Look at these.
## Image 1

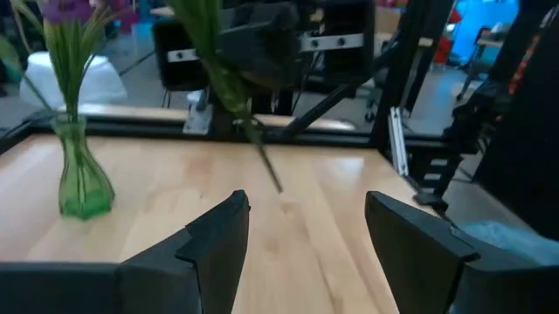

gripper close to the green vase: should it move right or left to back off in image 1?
right
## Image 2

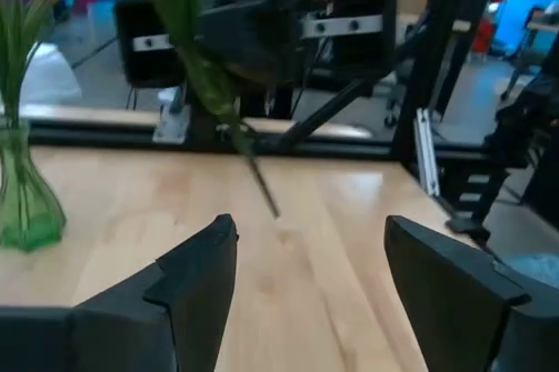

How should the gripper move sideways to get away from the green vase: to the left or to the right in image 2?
right
